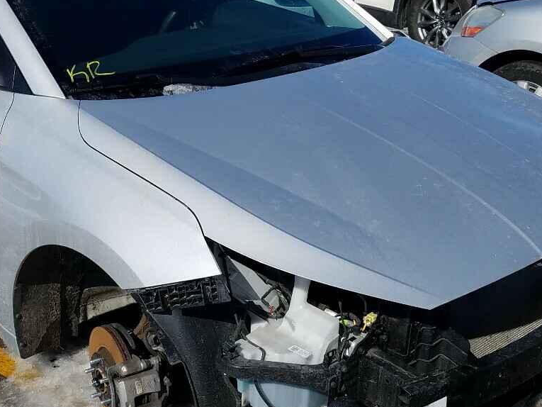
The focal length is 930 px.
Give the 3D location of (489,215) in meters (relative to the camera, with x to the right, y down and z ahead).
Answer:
(0.62, 0.03, 2.76)

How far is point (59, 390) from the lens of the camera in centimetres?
344

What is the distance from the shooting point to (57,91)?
2.97 meters

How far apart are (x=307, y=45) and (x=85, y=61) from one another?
0.93 metres

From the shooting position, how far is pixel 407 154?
9.60 ft

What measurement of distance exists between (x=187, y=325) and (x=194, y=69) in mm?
1054

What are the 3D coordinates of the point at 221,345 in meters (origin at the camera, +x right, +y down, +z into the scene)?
(-0.14, 0.39, 2.61)

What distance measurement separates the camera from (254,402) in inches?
104

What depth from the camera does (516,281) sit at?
9.49 ft

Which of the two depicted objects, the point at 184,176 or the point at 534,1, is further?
the point at 534,1

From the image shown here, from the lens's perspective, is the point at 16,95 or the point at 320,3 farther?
the point at 320,3

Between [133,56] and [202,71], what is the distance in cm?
25

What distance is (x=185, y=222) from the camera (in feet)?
8.39

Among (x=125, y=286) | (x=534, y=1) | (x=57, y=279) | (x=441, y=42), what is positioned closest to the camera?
(x=125, y=286)

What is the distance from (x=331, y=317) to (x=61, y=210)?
2.81 feet

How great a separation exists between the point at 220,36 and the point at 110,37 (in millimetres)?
452

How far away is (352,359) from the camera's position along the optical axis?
2.53 m

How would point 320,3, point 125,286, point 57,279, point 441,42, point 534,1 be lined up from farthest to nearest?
point 441,42
point 534,1
point 320,3
point 57,279
point 125,286

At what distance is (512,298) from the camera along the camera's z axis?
2.91m

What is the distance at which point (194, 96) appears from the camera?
3092 millimetres

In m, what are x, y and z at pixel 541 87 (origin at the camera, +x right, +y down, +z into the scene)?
(1.64, -0.71, 5.88)

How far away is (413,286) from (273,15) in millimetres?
1671
